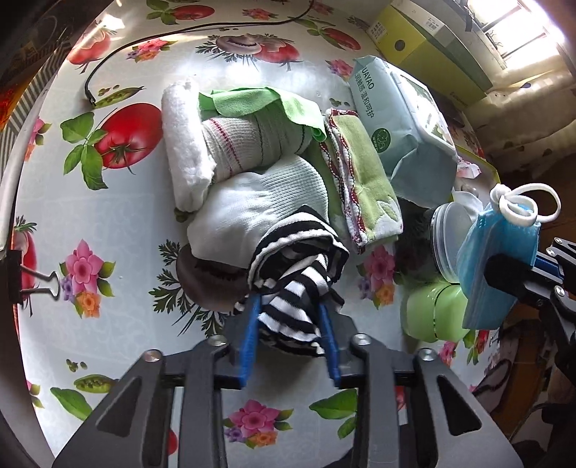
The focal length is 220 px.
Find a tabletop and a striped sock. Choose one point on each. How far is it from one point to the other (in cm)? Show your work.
Tabletop: pixel (118, 201), depth ~ 12.7 cm
Striped sock: pixel (299, 281), depth ~ 10.8 cm
Offset in the image plane ~ 13.9 cm
Depth offset = 12.7 - 10.8 = 1.9 cm
Total distance = sqrt(offset in the image plane**2 + depth offset**2) = sqrt(13.9**2 + 1.9**2) = 14.0 cm
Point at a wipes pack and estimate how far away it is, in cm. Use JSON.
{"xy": [400, 118], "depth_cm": 15.1}
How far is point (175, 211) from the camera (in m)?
0.140
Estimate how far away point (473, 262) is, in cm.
8.7
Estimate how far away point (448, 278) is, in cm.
14.2
